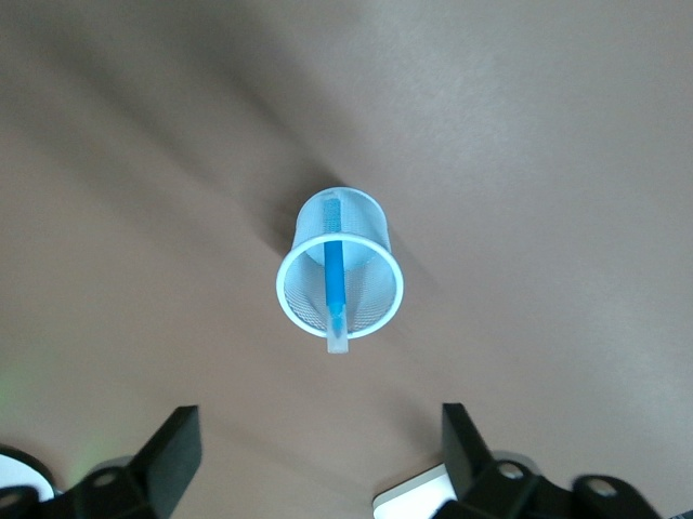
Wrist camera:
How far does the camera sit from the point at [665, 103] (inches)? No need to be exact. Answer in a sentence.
The distance between the lens and the point at [665, 103] is 13 in.

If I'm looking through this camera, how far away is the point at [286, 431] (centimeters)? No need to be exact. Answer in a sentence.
The point at [286, 431] lies at roughly 50 cm from the camera.

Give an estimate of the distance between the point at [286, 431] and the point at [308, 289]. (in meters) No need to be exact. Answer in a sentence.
From the point at [286, 431] to the point at [308, 289] it is 0.25 m.

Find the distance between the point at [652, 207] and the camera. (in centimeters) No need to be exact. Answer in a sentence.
The point at [652, 207] has a depth from the camera of 36 cm.

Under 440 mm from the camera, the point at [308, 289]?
Yes

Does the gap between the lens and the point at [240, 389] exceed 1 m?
No

